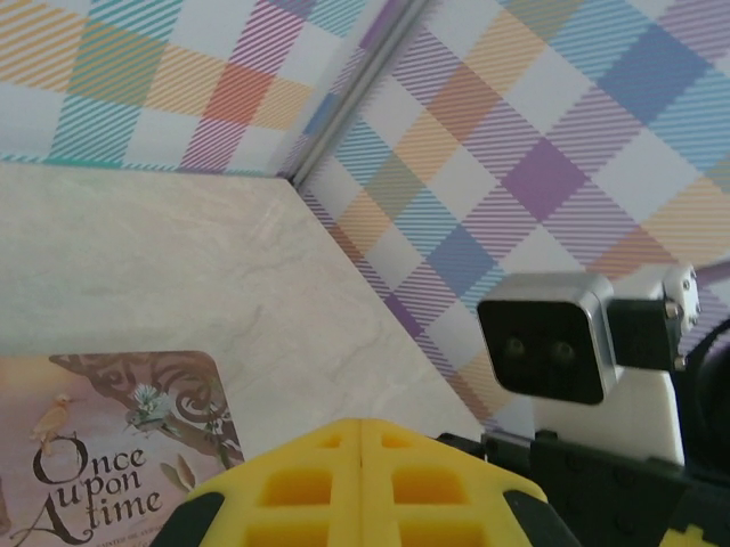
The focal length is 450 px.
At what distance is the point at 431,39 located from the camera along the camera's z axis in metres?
0.711

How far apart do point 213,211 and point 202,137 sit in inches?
4.67

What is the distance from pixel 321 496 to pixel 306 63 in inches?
27.90

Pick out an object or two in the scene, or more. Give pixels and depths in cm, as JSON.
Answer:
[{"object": "tin lid", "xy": [126, 440], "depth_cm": 27.7}]

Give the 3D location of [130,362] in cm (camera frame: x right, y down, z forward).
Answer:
(-16.0, 6.2, 31.2)

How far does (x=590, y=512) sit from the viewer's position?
15.6 centimetres

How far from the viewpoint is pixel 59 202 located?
0.478 meters

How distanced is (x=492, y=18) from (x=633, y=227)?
364 mm

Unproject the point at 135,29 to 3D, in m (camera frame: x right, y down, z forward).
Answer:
(-0.241, -0.265, 0.477)

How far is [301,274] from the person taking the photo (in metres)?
0.656

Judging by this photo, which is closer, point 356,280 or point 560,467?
point 560,467

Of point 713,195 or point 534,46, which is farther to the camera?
point 534,46

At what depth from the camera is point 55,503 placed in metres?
0.236

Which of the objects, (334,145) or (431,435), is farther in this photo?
(334,145)

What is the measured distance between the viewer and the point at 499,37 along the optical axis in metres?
0.655

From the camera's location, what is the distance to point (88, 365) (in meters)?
0.294

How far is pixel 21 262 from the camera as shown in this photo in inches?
16.01

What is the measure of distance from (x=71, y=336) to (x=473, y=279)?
554 millimetres
